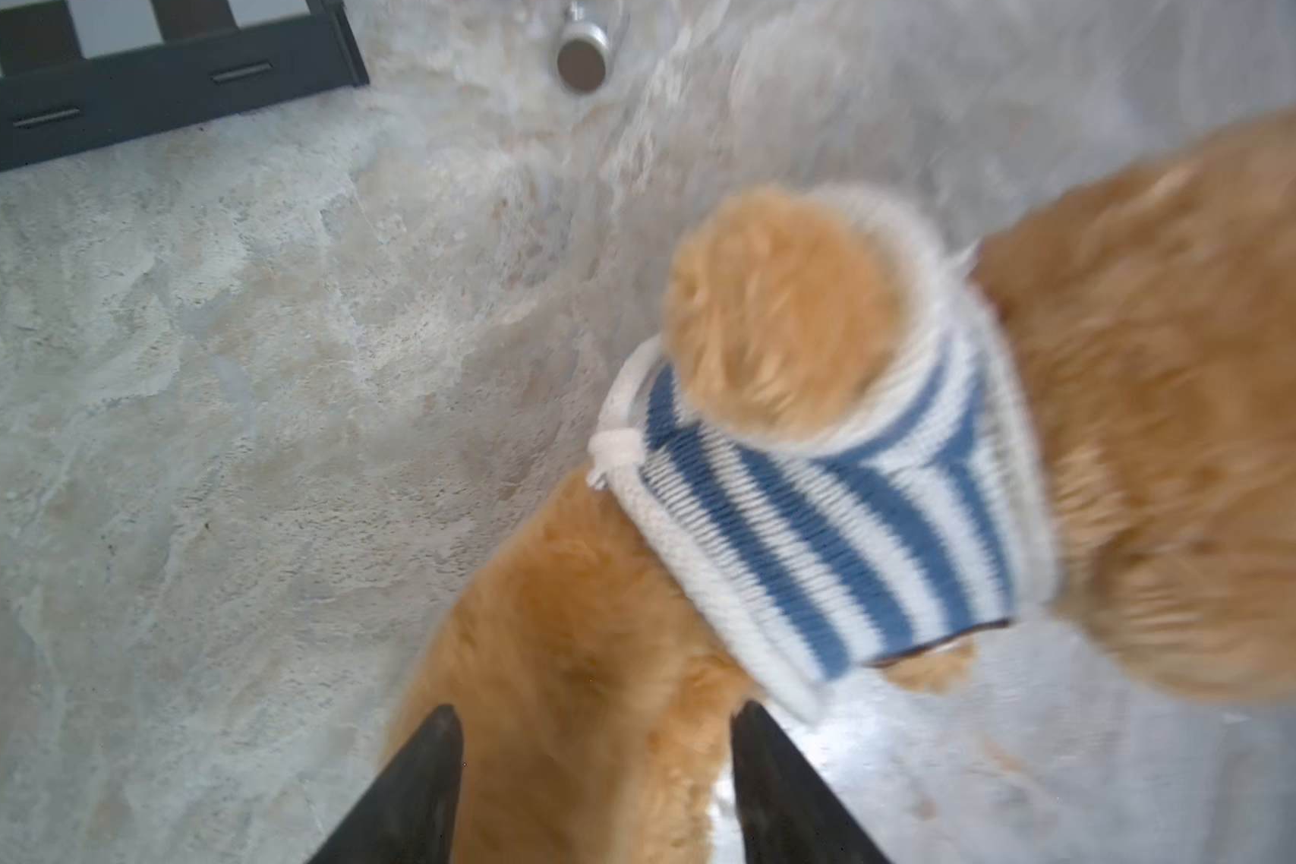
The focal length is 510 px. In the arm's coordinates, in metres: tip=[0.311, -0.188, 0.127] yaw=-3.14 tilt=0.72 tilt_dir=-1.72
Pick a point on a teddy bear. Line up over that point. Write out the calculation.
Teddy bear: pixel (911, 444)
Going straight down, the gripper lands at: (553, 646)
Error right in the image ≈ 0.066 m
Error up in the image ≈ 0.050 m
Image right, in the arm's axes = (cos(yaw), sin(yaw)) = (cos(-3.14), sin(-3.14)) = (-1.000, -0.002)
Image up, in the arm's axes = (-sin(yaw), cos(yaw)) = (0.002, -1.000)
Move = error right × image right + error up × image up = 0.066 × (-1.000, -0.002) + 0.050 × (0.002, -1.000) = (-0.066, -0.050) m
Target = tip + move = (0.311, -0.188) + (-0.066, -0.050) = (0.245, -0.238) m
Distance to move = √((-0.066)² + (-0.050)²) = 0.083 m
Lined up to begin with (within 0.02 m)? 0.083 ≥ 0.02, so no
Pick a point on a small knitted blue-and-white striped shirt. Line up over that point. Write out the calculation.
Small knitted blue-and-white striped shirt: pixel (850, 546)
Going straight down, the gripper lands at: (553, 646)
Error right in the image ≈ 0.065 m
Error up in the image ≈ 0.032 m
Image right, in the arm's axes = (cos(yaw), sin(yaw)) = (cos(-3.14), sin(-3.14)) = (-1.000, -0.002)
Image up, in the arm's axes = (-sin(yaw), cos(yaw)) = (0.002, -1.000)
Move = error right × image right + error up × image up = 0.065 × (-1.000, -0.002) + 0.032 × (0.002, -1.000) = (-0.065, -0.032) m
Target = tip + move = (0.311, -0.188) + (-0.065, -0.032) = (0.246, -0.220) m
Distance to move = √((-0.065)² + (-0.032)²) = 0.072 m
Lined up to begin with (within 0.02 m)? 0.072 ≥ 0.02, so no
